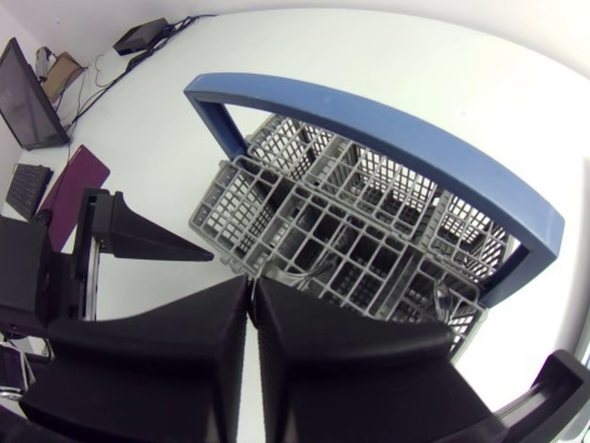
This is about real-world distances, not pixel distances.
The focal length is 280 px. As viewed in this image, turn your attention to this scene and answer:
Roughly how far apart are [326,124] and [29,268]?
13.7 cm

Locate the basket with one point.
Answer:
(353, 233)

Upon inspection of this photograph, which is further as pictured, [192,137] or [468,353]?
[192,137]

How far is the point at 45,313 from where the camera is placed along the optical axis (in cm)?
9.7

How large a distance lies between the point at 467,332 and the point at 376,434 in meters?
0.145

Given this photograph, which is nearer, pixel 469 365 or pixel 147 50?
pixel 469 365

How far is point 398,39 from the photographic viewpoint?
0.411 m

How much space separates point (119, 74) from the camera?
70.5 centimetres

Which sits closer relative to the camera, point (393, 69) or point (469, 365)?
point (469, 365)

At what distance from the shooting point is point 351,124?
9.4 centimetres

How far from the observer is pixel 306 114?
10.3 centimetres

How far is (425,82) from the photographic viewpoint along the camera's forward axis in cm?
35.8

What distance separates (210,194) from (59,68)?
2131 millimetres

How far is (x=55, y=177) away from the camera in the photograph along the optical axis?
57.3 cm

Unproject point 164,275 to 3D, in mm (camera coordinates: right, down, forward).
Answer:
(-174, 74, 348)

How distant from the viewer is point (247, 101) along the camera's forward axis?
0.120m

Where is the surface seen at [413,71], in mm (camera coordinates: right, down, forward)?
(194, -227, 372)

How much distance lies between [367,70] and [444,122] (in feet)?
0.508
